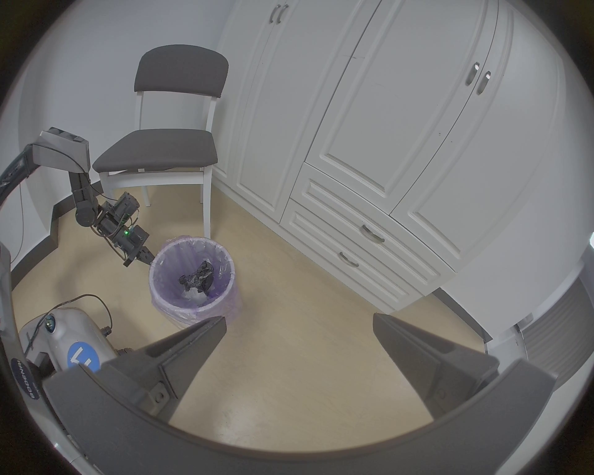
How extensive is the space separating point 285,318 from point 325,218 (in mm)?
456

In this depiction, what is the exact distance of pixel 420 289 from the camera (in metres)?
0.604

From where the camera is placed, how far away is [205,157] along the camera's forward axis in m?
0.399

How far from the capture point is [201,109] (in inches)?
34.12

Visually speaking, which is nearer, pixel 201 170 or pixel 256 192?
pixel 201 170

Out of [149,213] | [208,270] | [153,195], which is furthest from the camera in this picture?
[153,195]

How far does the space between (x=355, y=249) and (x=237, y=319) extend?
571mm

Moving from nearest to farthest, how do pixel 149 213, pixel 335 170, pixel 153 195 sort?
pixel 335 170, pixel 149 213, pixel 153 195

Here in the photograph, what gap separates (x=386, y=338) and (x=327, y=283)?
2.525ft

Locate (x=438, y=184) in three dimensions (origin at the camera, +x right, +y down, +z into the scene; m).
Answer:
(0.477, -0.179, 0.416)

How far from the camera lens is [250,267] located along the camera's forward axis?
0.719 meters

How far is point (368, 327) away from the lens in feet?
2.305

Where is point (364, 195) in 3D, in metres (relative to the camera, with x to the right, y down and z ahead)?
(0.257, -0.159, 0.572)

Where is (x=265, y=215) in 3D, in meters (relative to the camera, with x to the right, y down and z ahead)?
(-0.179, -0.129, 0.905)

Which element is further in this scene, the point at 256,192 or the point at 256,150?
the point at 256,192

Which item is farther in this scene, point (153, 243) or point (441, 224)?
point (153, 243)

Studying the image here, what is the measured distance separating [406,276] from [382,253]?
16.2 cm

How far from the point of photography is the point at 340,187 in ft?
1.977

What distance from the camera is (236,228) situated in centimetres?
85.0

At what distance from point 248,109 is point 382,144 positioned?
24.57 inches

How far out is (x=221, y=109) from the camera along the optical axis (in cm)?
68.6

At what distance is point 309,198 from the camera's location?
27.49 inches

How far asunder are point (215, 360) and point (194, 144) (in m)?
0.719
